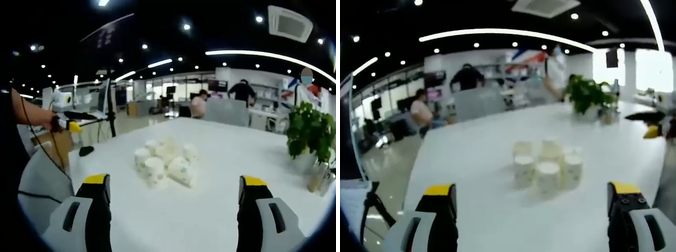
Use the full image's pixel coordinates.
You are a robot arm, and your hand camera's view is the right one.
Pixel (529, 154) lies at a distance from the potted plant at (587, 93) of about 569 millimeters.
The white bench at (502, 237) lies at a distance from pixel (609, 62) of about 2517 millimeters.
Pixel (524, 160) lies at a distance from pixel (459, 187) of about 232 millimeters.
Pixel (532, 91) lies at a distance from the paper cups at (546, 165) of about 2822 millimeters.
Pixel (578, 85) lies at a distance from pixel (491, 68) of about 4727 millimeters.
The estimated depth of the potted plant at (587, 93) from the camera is 669 millimeters.
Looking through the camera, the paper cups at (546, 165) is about 306 millimeters away.
